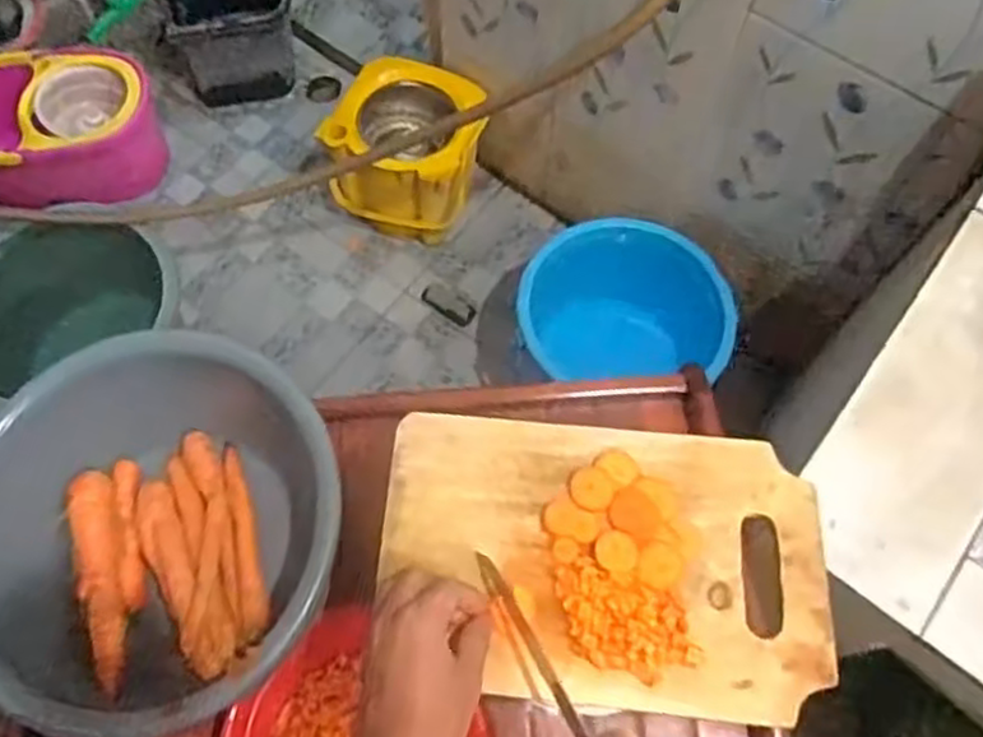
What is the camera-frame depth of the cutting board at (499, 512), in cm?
58.0
